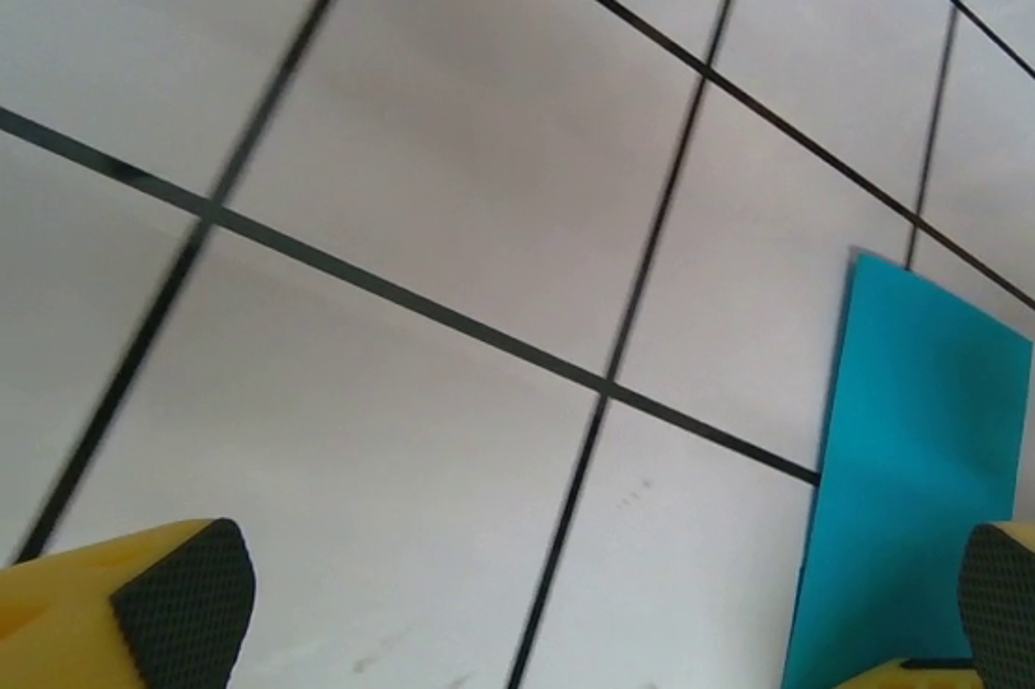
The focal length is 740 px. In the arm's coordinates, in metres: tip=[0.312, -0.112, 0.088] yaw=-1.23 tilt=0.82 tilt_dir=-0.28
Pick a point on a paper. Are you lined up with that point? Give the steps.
Paper: at (925, 471)
Going straight down, the gripper lands at: (409, 496)
Error right in the picture ≈ 0.174 m
Error up in the picture ≈ -0.001 m
Picture right, in the arm's axes = (cos(yaw), sin(yaw)) = (cos(-1.23), sin(-1.23)) = (0.334, -0.942)
Picture up, in the arm's axes = (-sin(yaw), cos(yaw)) = (0.942, 0.334)
Move = error right · picture right + error up · picture up = 0.174 · (0.334, -0.942) + (-0.001) · (0.942, 0.334) = (0.057, -0.164) m
New position = tip + move = (0.312, -0.112) + (0.057, -0.164) = (0.369, -0.276) m
Distance to move = √(0.057² + (-0.164)²) = 0.174 m
Lined up (within 0.02 m)? 0.174 ≥ 0.02, so no
